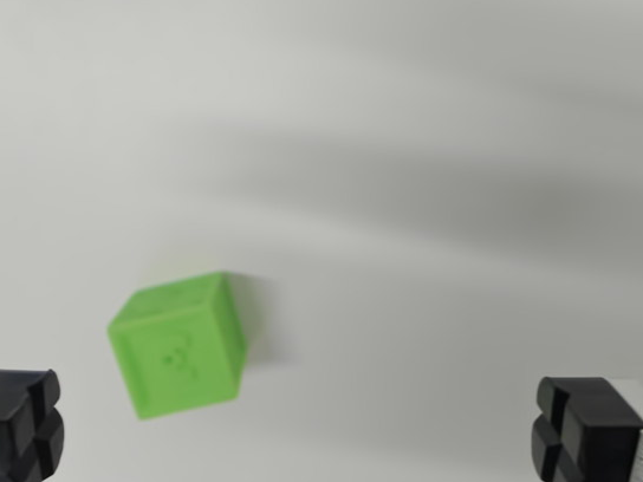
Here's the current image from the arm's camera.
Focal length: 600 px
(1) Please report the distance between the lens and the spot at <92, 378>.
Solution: 14.2 in
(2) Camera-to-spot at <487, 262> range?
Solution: 13.6 in
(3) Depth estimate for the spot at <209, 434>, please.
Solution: 14.6 in
